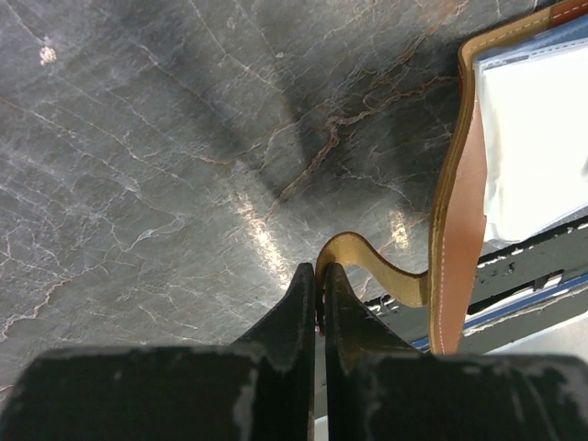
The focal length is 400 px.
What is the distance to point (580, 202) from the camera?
0.17m

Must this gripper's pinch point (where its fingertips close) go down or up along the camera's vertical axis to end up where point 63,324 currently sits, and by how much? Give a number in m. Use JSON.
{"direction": "down", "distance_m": 0.024}

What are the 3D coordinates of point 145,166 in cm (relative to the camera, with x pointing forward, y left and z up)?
(12.9, 4.6, 1.7)

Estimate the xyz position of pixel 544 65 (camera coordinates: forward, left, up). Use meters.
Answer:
(0.120, -0.080, 0.050)

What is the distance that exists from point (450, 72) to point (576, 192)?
90 millimetres

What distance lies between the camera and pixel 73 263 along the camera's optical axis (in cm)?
15.0

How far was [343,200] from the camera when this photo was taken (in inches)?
6.17

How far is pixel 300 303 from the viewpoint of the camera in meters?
0.10

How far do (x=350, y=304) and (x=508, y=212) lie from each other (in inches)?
4.16

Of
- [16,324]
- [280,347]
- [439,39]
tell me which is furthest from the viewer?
[16,324]

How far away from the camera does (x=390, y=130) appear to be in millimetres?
139

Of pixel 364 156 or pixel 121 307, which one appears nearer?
pixel 364 156

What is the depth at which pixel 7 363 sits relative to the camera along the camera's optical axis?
180 mm

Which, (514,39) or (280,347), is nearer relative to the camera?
(280,347)

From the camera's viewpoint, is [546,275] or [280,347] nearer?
[280,347]

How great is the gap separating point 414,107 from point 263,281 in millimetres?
98

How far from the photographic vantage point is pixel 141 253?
15.3cm

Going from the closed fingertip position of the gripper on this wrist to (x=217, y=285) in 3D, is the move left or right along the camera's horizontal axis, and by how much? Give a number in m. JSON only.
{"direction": "left", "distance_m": 0.043}

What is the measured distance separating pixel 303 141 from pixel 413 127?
40 mm

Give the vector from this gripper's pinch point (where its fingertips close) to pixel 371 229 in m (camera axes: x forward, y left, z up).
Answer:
(0.023, -0.023, 0.015)

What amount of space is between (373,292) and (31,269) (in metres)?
0.15

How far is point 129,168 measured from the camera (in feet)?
0.42

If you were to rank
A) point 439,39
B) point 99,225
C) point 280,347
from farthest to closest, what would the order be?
point 99,225 > point 439,39 > point 280,347

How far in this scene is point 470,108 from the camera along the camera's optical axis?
0.424ft

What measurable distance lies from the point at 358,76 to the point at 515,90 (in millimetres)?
53

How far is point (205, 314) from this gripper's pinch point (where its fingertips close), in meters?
0.07

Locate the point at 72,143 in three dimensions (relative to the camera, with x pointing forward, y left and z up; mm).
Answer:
(119, 63, 22)
